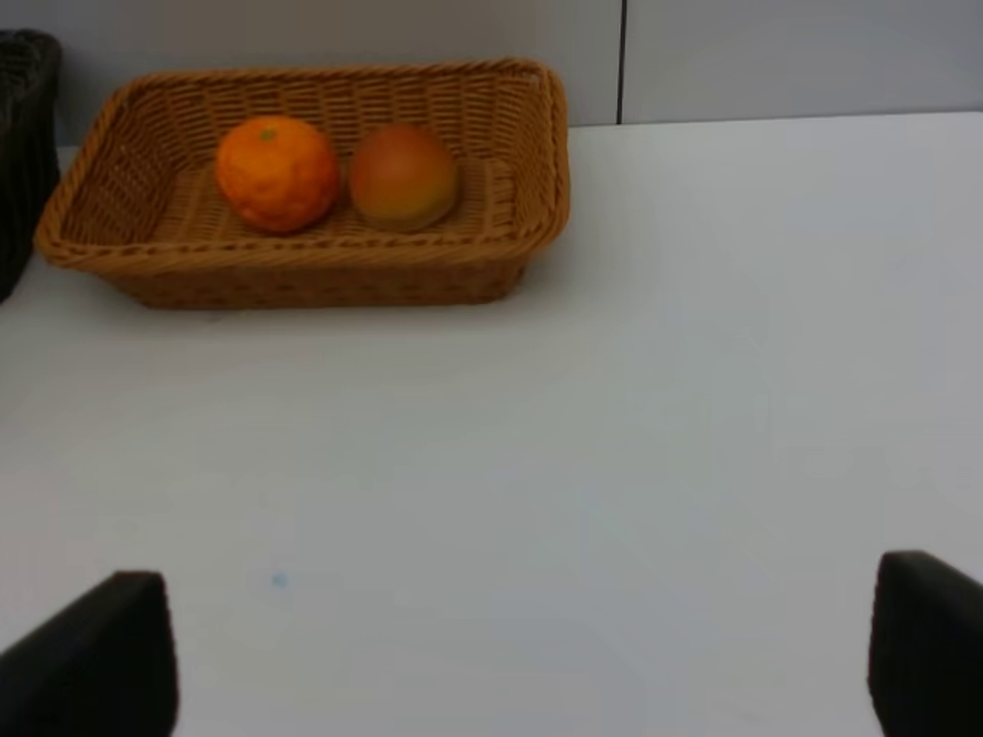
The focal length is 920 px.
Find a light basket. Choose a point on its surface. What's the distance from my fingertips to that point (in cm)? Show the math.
Where the fingertips would meet: at (524, 613), depth ≈ 12.0 cm
Light basket: at (307, 277), depth ≈ 52.8 cm
Ahead = object depth - fingertip depth = 52.8 - 12.0 = 40.8 cm
Right of the fingertips ≈ -10.8 cm
Down from the fingertips ≈ -8.7 cm
Total distance = √(ahead² + right² + down²) = √(40.8² + (-10.8)² + (-8.7)²) = 43.1 cm
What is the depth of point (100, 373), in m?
0.544
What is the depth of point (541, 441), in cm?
48.7
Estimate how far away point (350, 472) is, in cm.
48.1
